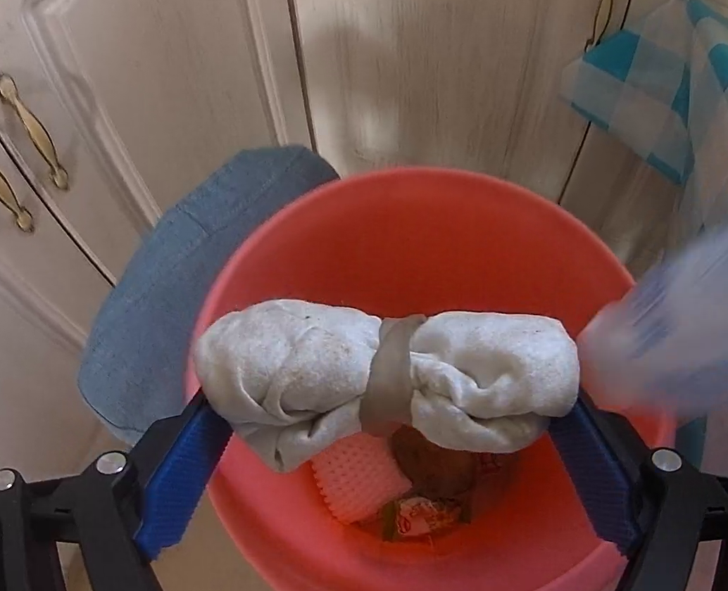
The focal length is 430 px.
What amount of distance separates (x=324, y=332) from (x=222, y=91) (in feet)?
1.555

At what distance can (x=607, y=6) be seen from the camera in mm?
315

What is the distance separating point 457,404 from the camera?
96 mm

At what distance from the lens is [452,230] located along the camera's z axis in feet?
0.786

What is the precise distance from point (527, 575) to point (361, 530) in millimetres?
209

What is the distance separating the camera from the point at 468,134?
1.836 ft

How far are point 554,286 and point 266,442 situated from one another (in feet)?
0.604

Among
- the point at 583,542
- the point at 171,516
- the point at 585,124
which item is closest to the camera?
the point at 171,516

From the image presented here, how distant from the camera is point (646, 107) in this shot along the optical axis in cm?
34.1

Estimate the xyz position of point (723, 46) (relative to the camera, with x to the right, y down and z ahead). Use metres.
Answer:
(0.238, -0.160, 0.175)

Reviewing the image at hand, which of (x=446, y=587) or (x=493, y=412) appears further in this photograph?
(x=446, y=587)

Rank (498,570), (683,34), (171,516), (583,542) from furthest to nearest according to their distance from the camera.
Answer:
1. (683,34)
2. (498,570)
3. (583,542)
4. (171,516)

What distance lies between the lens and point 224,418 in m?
0.102

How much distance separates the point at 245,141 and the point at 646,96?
1.647ft

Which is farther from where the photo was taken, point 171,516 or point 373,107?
point 373,107

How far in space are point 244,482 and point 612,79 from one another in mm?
472

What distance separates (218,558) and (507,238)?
24.21 inches

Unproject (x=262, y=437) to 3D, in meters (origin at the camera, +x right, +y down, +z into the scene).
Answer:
(-0.025, 0.036, 0.102)

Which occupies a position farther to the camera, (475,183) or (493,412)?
(475,183)

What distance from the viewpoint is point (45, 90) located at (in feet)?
0.843

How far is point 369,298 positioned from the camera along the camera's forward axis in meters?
0.289

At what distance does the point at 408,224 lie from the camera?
241 mm

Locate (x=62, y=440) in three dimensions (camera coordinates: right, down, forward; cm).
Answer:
(-36.9, 18.5, 41.3)
